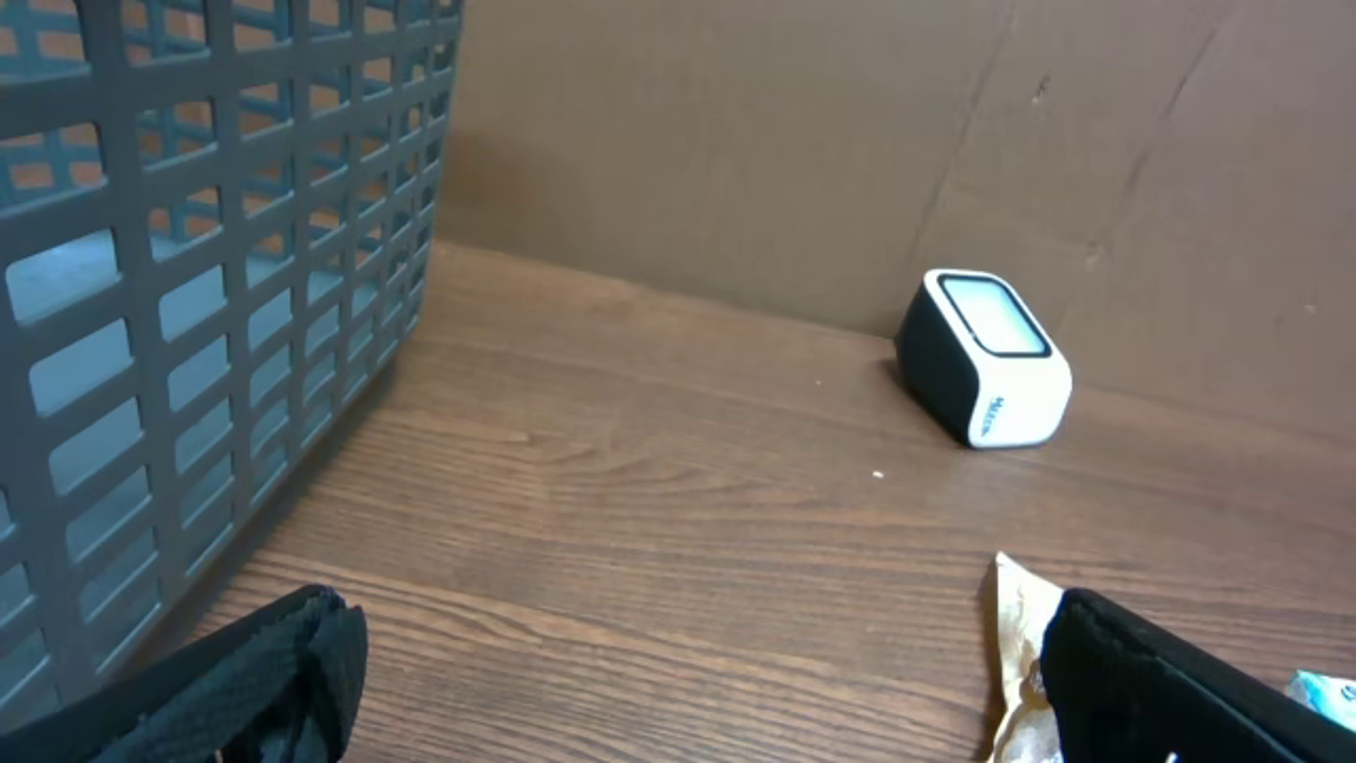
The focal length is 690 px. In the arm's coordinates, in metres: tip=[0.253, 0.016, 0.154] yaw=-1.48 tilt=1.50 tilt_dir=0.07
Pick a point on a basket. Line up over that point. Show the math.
Basket: pixel (223, 126)
Where the gripper would land: below the image
Gap right in the image ≈ -0.124 m
Gap up in the image ≈ 0.122 m
Image right, in the arm's axes = (cos(yaw), sin(yaw)) = (cos(-1.48), sin(-1.48)) = (0.091, -0.996)
Image up, in the arm's axes = (-sin(yaw), cos(yaw)) = (0.996, 0.091)
Move = gap right · image right + gap up · image up = -0.124 · (0.091, -0.996) + 0.122 · (0.996, 0.091) = (0.110, 0.135) m
New position = tip + move = (0.253, 0.016) + (0.110, 0.135) = (0.363, 0.151) m
Distance to move = √(0.110² + 0.135²) = 0.174 m
Lined up before the move (within 0.02 m)? 0.174 ≥ 0.02, so no
